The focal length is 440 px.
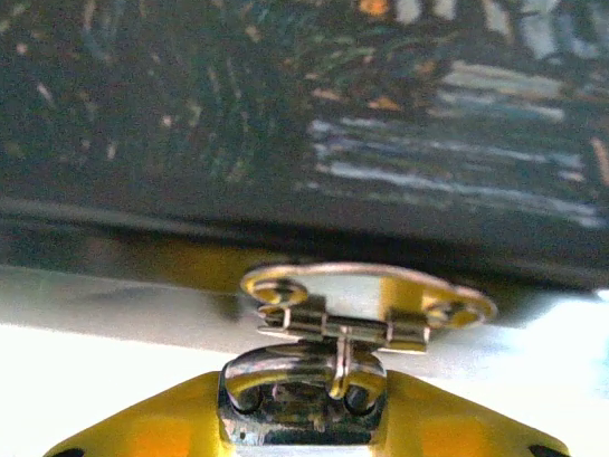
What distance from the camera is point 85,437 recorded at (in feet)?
0.213

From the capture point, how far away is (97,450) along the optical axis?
0.203 ft

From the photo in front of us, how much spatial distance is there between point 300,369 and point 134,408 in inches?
1.17

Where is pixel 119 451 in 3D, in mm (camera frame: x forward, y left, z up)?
(64, 28, -33)

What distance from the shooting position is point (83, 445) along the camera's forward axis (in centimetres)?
6.3

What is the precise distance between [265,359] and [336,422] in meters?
0.018

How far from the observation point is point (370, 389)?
0.260ft

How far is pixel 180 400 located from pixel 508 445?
0.053 metres

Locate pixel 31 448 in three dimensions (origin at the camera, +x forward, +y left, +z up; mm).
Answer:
(279, 177, -143)

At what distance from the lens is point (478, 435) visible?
68mm

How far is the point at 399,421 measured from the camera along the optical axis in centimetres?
6.9

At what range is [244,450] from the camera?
0.266 ft

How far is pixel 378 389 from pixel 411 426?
0.039ft

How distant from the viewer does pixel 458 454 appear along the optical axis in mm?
67

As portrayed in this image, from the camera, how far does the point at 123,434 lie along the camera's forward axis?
0.221ft

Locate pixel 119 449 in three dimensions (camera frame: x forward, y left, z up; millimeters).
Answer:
(65, 28, -33)

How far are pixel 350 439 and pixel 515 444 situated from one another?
2.9cm
